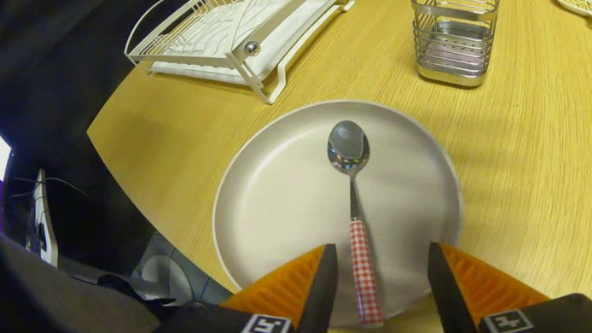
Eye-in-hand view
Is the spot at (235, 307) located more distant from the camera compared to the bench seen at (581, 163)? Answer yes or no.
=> no
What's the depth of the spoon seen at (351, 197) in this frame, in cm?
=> 20
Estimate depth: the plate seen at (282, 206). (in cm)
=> 23
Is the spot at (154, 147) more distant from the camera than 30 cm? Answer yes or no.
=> yes
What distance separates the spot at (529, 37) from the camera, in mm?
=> 201
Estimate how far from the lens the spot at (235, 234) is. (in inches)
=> 9
